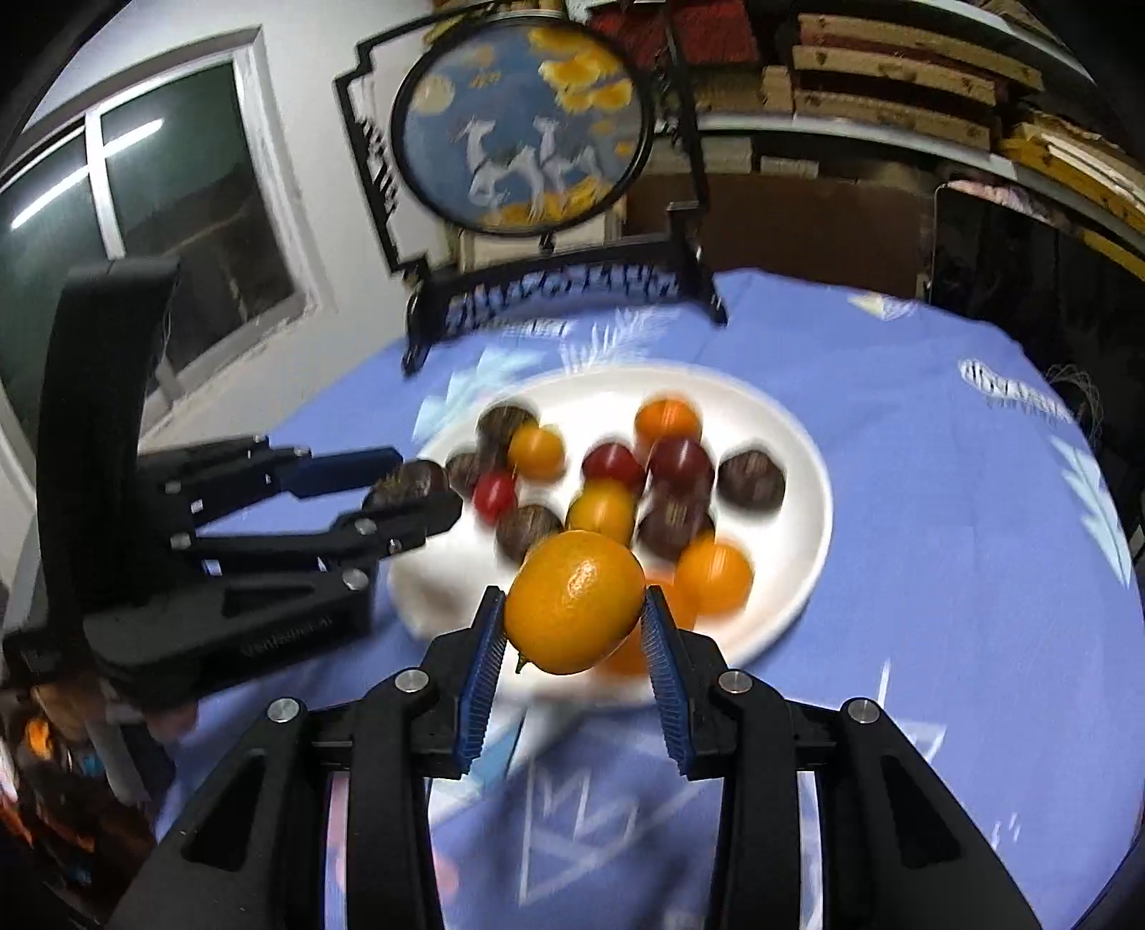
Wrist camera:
Considering only width, is the orange fruit located at (574, 599) too wide to pass between fingers opened to 6 centimeters? No
If the white plate located at (439, 582) is the reference, is the orange fruit located at (574, 599) closer to the camera or farther away? Closer
